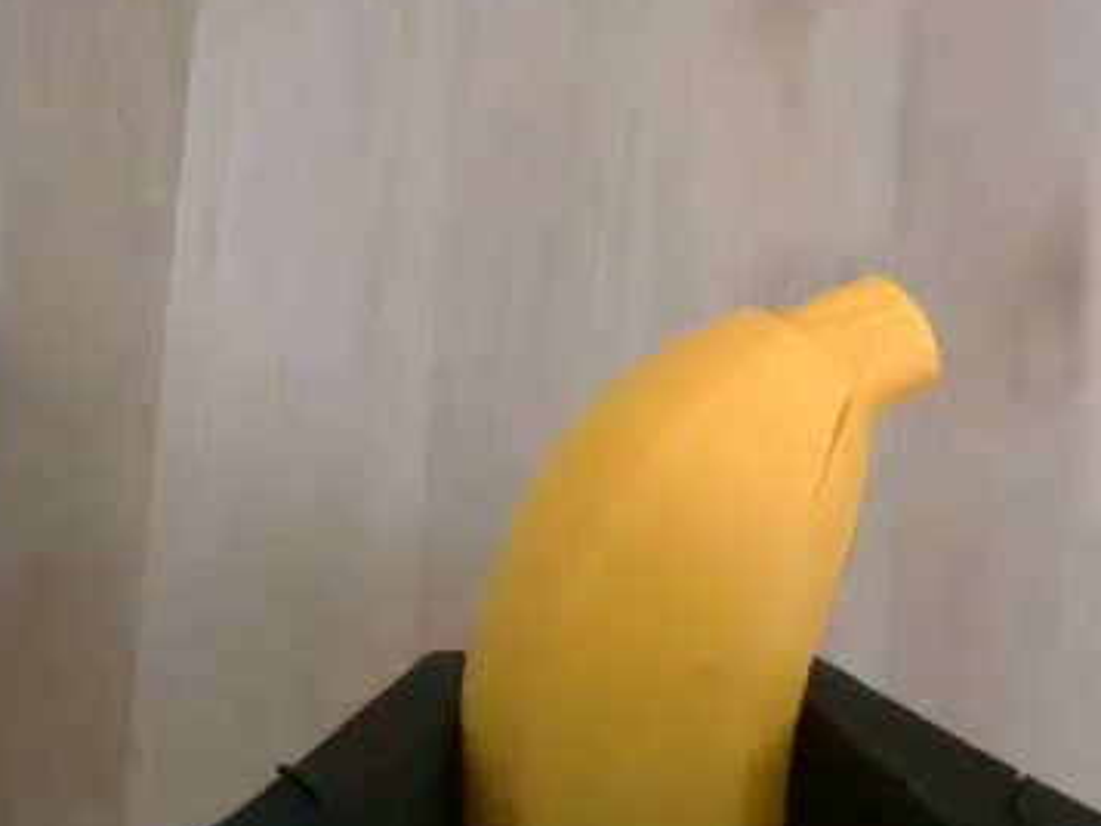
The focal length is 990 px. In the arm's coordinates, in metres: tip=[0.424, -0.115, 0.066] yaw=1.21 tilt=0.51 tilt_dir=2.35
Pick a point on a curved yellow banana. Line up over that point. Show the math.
Curved yellow banana: at (673, 621)
Spot straight below the gripper: (610, 680)
Offset right in the picture ≈ -0.002 m
Offset up in the picture ≈ 0.007 m
Picture right, in the arm's axes = (cos(yaw), sin(yaw)) = (cos(1.21), sin(1.21)) = (0.353, 0.936)
Picture up, in the arm's axes = (-sin(yaw), cos(yaw)) = (-0.936, 0.353)
Move = offset right · picture right + offset up · picture up = -0.002 · (0.353, 0.936) + 0.007 · (-0.936, 0.353) = (-0.007, 0.001) m
New position = tip + move = (0.424, -0.115) + (-0.007, 0.001) = (0.417, -0.114) m
Length of the move = √((-0.007)² + 0.001²) = 0.007 m
Lined up already (within 0.02 m)? 0.007 < 0.02, so yes
